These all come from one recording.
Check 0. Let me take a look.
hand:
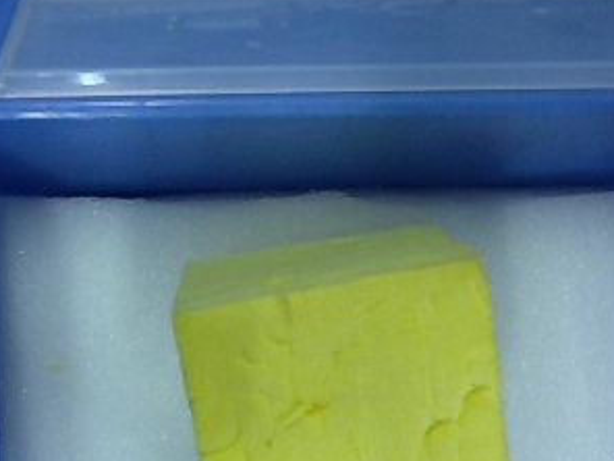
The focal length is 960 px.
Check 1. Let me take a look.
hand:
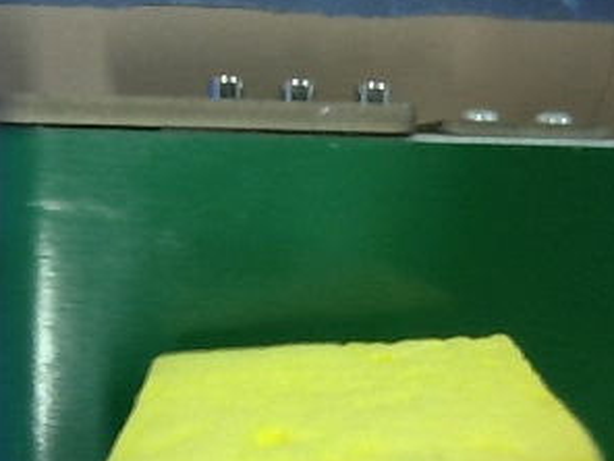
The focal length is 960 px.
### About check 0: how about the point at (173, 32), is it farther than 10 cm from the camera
yes

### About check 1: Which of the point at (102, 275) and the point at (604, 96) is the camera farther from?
the point at (604, 96)

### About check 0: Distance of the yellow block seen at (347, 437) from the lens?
18.5 cm

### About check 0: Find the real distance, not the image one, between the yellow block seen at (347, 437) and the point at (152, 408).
6.8 cm

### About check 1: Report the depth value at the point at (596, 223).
18.5 cm

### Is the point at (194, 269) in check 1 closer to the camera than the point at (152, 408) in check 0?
yes

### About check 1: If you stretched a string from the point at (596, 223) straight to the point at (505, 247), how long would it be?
1.8 cm

